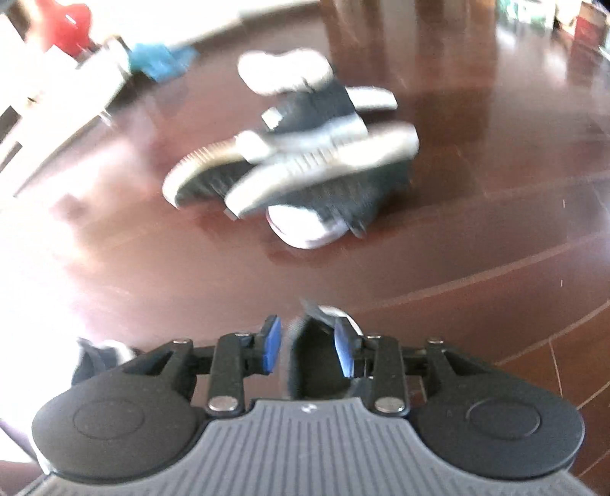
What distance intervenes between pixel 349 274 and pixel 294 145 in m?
0.179

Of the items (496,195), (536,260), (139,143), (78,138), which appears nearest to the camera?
(536,260)

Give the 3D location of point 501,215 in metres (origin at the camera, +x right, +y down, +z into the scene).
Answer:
(0.300, -0.058, 0.353)

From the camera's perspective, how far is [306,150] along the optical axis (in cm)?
33.0

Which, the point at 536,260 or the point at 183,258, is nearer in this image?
the point at 536,260

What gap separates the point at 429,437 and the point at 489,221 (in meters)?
0.405

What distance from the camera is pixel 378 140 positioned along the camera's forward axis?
32.5 centimetres

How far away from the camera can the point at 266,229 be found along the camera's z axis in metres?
0.437

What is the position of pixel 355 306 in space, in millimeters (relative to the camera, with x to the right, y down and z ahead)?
(64, 66, 349)

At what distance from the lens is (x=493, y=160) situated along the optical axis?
0.402 m

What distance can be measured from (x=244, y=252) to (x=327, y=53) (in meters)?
0.695

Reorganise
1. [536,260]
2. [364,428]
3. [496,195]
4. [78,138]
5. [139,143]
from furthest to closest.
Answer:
[78,138] → [139,143] → [496,195] → [536,260] → [364,428]

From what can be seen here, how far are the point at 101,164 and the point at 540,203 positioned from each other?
1.174 meters

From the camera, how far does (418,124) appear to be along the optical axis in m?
0.477

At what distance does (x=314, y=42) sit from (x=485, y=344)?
1.003m

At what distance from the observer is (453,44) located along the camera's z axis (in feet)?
2.091

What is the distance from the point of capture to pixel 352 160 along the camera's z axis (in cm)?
32.9

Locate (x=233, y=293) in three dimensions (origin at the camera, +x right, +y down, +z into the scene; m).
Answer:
(-0.103, 0.058, 0.397)

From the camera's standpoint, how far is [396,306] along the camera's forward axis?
0.337m

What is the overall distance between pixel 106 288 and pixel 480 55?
46.24 inches

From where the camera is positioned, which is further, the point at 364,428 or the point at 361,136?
the point at 361,136

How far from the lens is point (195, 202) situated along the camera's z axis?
508 millimetres

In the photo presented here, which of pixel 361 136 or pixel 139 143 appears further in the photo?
pixel 139 143
